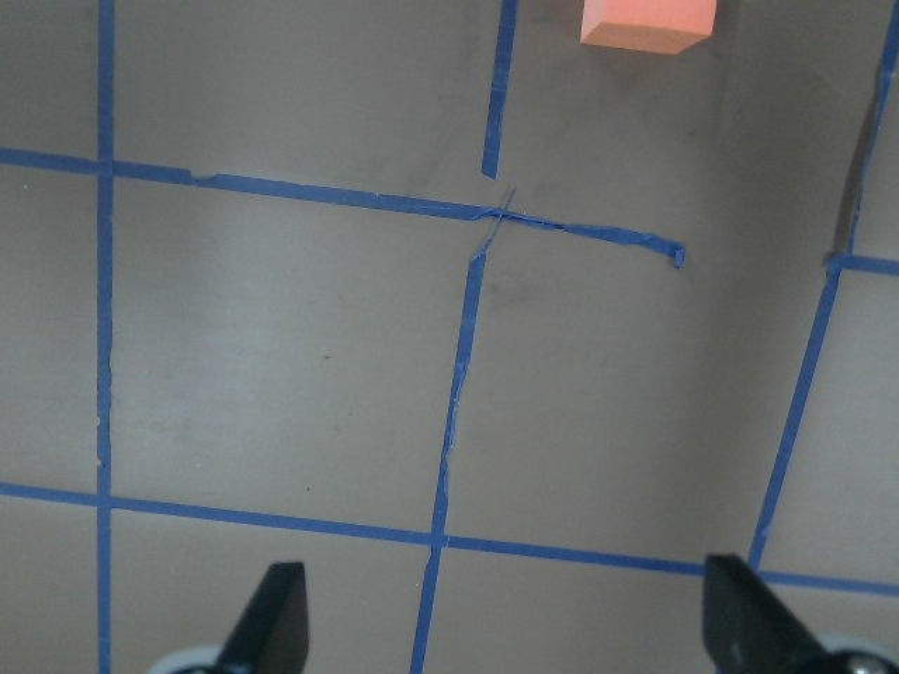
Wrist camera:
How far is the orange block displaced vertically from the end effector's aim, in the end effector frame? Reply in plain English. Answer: In the end effector frame, the vertical misalignment between the approach axis and the orange block is 0.205 meters up.
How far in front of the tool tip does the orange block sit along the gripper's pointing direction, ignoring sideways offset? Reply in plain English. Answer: The remaining forward travel before the fingers are even with the orange block is 0.203 meters.
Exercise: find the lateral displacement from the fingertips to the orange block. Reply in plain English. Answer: The lateral shift required before the jaws line up with the orange block is 0.099 meters to the right.
